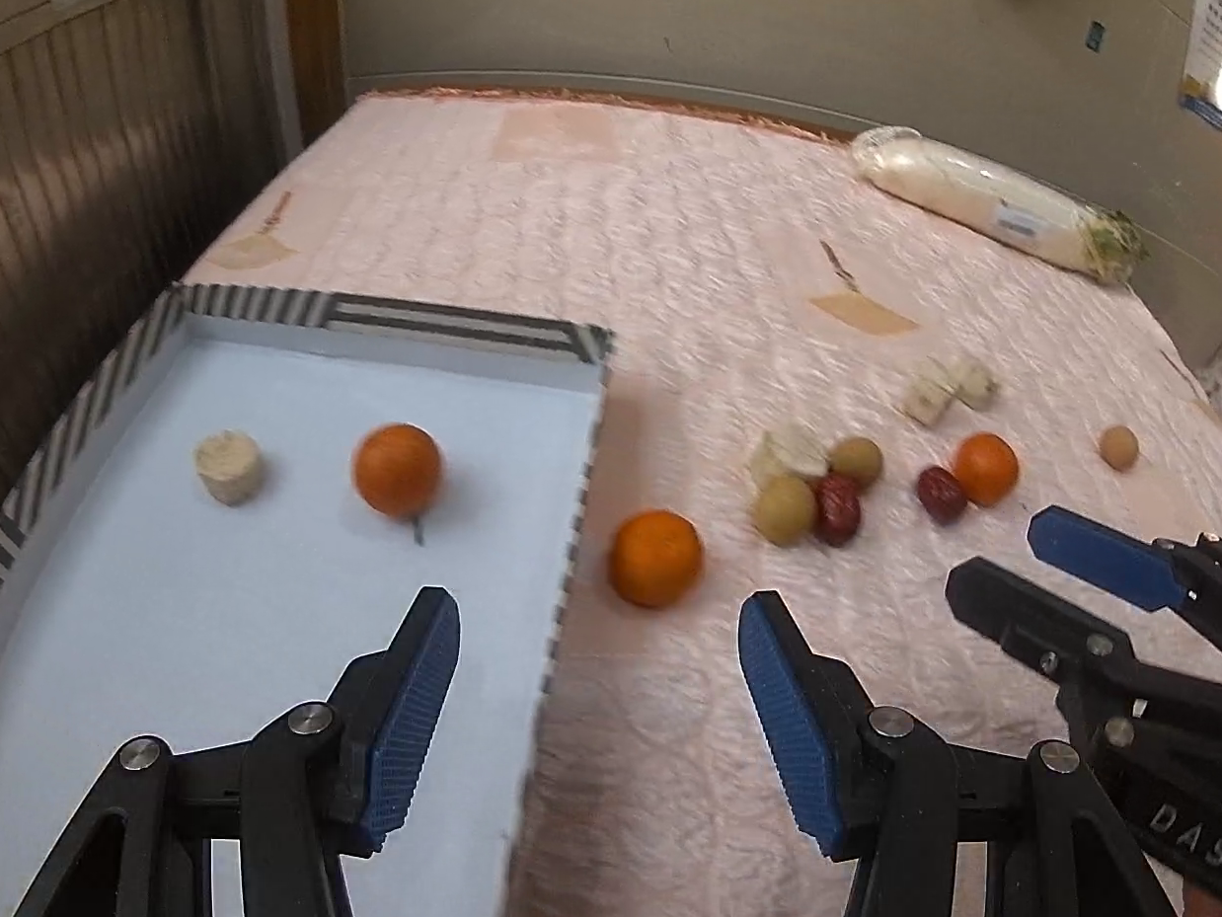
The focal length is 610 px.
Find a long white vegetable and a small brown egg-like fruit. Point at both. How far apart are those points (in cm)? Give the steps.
Long white vegetable: at (962, 186), depth ≈ 41.9 cm
Small brown egg-like fruit: at (782, 511), depth ≈ 21.6 cm
Difference across the image ≈ 35.9 cm
Depth difference = 41.9 - 21.6 = 20.3 cm
Distance = sqrt(difference across the image^2 + depth difference^2) = sqrt(35.9^2 + 20.3^2) = 41.2 cm
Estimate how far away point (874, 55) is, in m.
0.594
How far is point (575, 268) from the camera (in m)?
0.334
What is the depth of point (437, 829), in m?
0.149
